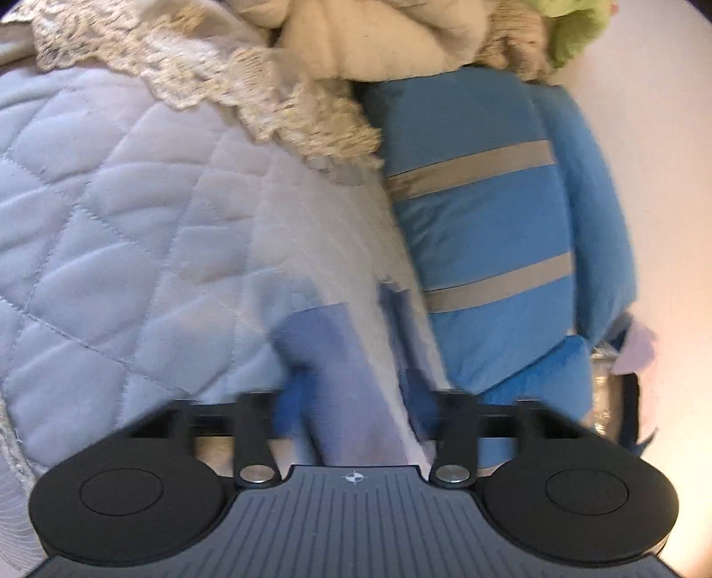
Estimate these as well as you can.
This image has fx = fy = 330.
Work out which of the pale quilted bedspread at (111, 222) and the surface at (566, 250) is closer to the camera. The pale quilted bedspread at (111, 222).
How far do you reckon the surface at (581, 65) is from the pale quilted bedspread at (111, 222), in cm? 118.4 centimeters.
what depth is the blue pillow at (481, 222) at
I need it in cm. 50.9 centimeters.
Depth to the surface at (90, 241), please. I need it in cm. 9.5 centimeters.
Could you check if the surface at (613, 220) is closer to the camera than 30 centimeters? No.
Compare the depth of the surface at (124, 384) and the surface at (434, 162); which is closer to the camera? The surface at (124, 384).
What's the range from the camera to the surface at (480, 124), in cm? 46.5 centimeters.
